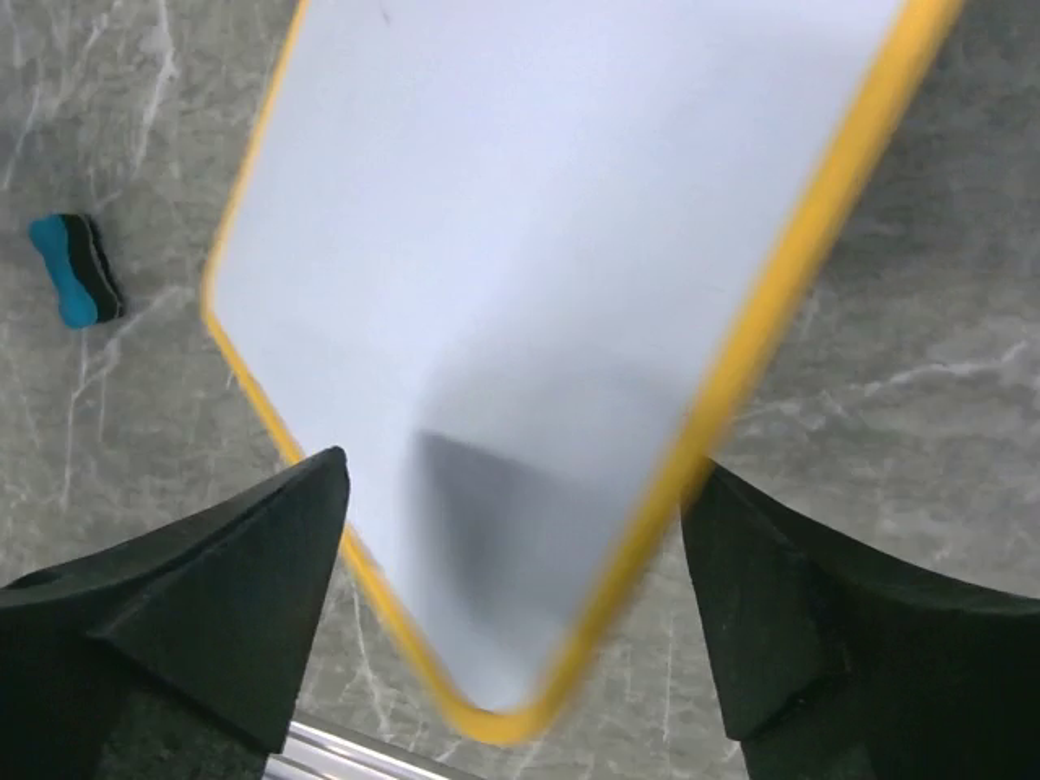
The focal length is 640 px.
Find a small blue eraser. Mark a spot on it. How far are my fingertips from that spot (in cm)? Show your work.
Where the fingertips would meet: pixel (509, 466), depth ≈ 14.9 cm
Small blue eraser: pixel (77, 270), depth ≈ 40.1 cm
Forward = object depth − fingertip depth = 40.1 − 14.9 = 25.2 cm
Right of the fingertips ≈ -28.4 cm
Down from the fingertips ≈ -9.3 cm
Total distance = √(forward² + right² + down²) = √(25.2² + (-28.4)² + (-9.3)²) = 39.1 cm
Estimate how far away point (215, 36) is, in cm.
34.6
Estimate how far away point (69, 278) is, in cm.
40.2
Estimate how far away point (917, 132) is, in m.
0.251
